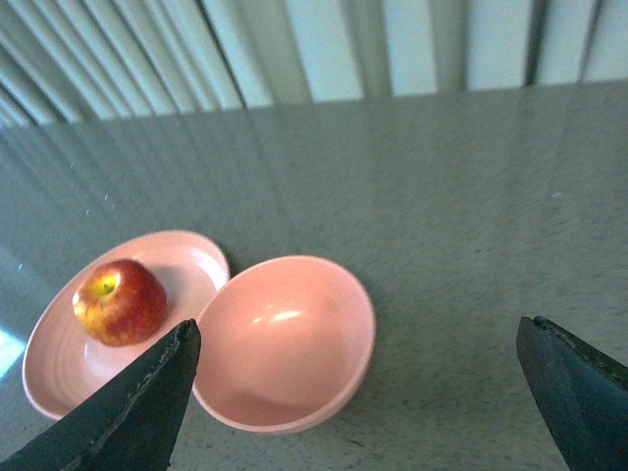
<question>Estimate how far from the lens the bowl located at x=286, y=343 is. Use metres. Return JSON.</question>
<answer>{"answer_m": 0.32}</answer>
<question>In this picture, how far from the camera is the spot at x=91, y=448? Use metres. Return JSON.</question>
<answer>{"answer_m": 0.06}</answer>
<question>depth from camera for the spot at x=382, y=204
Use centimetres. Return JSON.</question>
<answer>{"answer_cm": 42}</answer>
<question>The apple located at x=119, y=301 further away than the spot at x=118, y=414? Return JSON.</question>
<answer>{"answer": true}</answer>
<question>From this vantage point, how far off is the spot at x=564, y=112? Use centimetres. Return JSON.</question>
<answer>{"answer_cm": 44}</answer>
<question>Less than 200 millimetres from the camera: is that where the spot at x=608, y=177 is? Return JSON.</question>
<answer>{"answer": false}</answer>
